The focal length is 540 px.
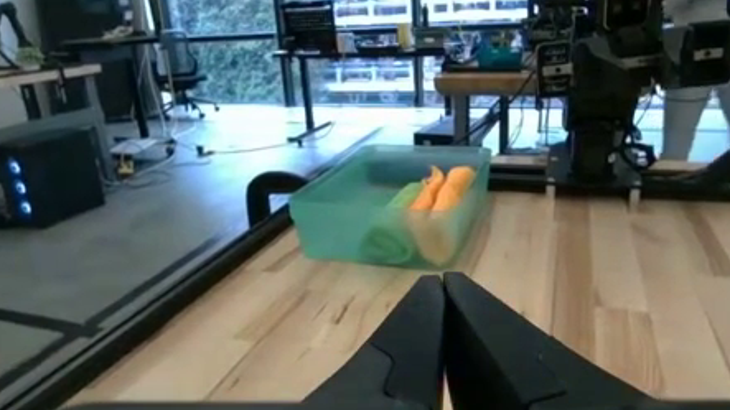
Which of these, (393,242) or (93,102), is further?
(93,102)

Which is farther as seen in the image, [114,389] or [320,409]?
[114,389]

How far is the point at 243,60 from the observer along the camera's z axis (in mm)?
4299

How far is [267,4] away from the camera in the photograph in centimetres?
408.6

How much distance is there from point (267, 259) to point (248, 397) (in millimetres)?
224

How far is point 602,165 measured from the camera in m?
0.692

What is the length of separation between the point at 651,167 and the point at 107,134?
3.571 metres

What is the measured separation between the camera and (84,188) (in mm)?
2975

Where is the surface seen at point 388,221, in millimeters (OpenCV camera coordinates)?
(24, 16, 533)

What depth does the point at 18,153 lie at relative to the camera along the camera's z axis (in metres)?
2.651

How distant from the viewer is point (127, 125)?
373.5cm

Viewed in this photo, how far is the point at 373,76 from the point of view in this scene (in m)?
3.952

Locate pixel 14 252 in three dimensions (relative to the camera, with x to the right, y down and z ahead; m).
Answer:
(-1.620, 0.221, 2.523)

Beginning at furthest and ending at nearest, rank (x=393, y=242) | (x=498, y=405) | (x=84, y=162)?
(x=84, y=162) > (x=393, y=242) > (x=498, y=405)

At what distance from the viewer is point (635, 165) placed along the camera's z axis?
691mm

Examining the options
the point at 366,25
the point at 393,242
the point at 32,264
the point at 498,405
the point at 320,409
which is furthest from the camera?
the point at 366,25

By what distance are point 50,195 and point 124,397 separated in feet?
9.285

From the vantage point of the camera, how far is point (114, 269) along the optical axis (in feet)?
7.508

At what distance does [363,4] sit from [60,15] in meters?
1.971

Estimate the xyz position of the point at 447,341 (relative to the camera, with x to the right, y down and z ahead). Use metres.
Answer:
(0.013, 0.022, 0.084)

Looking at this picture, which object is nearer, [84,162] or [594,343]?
[594,343]

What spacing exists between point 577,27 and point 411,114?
337.1 centimetres

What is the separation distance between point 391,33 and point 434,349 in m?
3.642
